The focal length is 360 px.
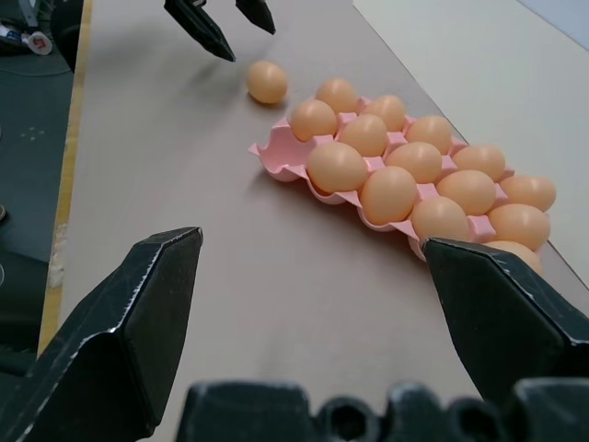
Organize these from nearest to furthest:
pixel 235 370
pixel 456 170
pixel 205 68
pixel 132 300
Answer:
pixel 132 300, pixel 235 370, pixel 456 170, pixel 205 68

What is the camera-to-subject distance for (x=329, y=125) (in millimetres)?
312

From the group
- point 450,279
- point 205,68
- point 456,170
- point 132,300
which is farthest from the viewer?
point 205,68

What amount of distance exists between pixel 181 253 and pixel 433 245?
2.55 inches

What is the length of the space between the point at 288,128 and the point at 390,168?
3.78 inches

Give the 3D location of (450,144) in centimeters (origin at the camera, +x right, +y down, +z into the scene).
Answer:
(14.4, -6.7, 32.4)

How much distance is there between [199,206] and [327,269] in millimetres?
109

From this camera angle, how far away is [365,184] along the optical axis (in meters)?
0.274

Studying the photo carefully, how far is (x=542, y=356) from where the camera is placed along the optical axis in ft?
0.198

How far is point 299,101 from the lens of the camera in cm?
39.1

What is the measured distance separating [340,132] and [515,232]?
0.158m

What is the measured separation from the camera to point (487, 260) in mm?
74

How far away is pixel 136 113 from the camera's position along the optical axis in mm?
346

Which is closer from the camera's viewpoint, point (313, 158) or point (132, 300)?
point (132, 300)

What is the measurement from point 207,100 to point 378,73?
220mm

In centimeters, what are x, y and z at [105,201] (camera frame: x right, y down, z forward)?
(-14.1, -1.3, 27.6)

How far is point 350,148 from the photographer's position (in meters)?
0.276

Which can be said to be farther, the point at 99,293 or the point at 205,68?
the point at 205,68

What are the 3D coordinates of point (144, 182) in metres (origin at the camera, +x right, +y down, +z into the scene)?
(-0.117, -0.029, 0.292)

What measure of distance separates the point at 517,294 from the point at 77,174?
0.311 m

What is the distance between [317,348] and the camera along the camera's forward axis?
8.82 inches

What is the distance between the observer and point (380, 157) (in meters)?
0.298

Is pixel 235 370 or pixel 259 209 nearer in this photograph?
pixel 235 370
